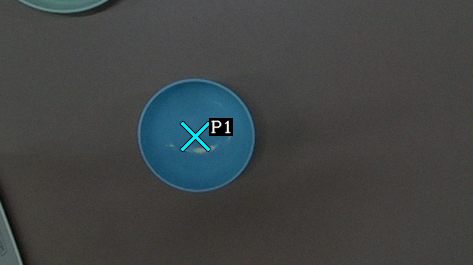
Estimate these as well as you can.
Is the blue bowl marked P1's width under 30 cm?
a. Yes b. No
a
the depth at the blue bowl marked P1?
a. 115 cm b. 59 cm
b
